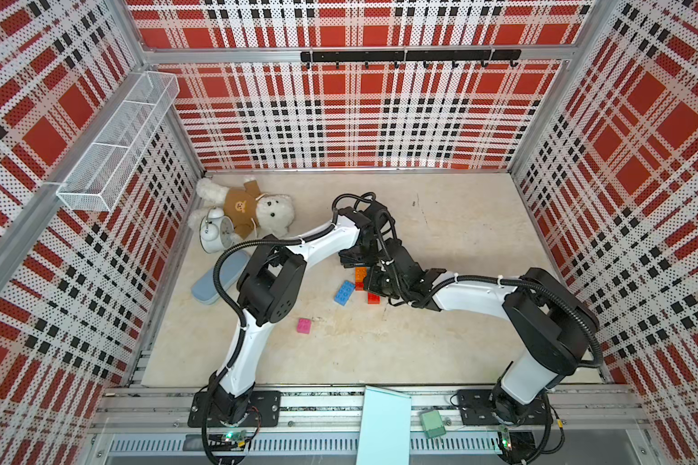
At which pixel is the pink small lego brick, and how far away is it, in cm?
(303, 324), 86.2 cm
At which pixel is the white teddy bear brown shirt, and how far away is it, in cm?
(252, 213), 102.7 cm
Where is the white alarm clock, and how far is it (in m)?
(216, 233), 0.927 m
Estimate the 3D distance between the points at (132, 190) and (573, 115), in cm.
125.2
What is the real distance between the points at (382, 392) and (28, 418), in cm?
66.7
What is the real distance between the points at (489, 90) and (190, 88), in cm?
92.3
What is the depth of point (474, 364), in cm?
82.3
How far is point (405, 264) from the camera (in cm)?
71.6
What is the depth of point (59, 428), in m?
0.65
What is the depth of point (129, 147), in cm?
71.0
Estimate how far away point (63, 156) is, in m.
0.67
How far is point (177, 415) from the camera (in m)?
0.76
